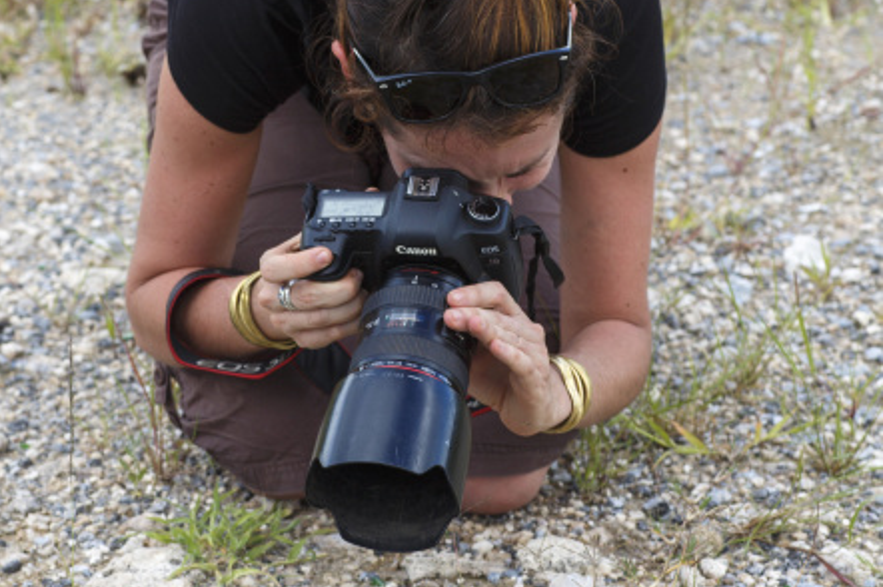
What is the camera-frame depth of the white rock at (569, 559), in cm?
448.4
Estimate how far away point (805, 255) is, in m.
5.812
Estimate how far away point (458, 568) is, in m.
4.496
